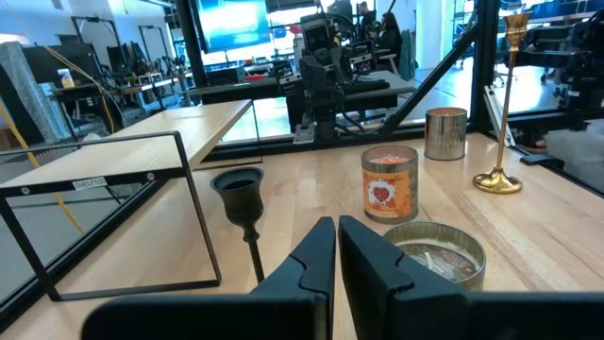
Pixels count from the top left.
In this picture, how far from the camera is the spot at pixel (478, 258) in centimetres? Approximately 22.6 centimetres.
Please tell me the depth of the spot at pixel (51, 89) as seen from the camera. Give it in centimetres. 382.4 centimetres or so.
How far away does the spot at pixel (161, 249) sit from the point where this was shot in centimetres? Approximately 43.2 centimetres.
does the spot at pixel (261, 190) exceed 40 centimetres in distance from the camera
(Y/N) Y
What is the direct line distance between the spot at pixel (261, 190) and the spot at pixel (460, 245) in centimetres? That's roughly 38.9 centimetres.
Tell me the distance from the camera to the spot at pixel (5, 192). Give it in centimetres. Somewhere near 30.0 centimetres.
Which object lies further away from the lens, the spot at pixel (460, 245) or the spot at pixel (176, 222)? The spot at pixel (176, 222) is deeper.
What is the Euclidean distance between the spot at pixel (176, 222) and the spot at pixel (5, 192) in centimetres? Straight line: 22.8 centimetres.
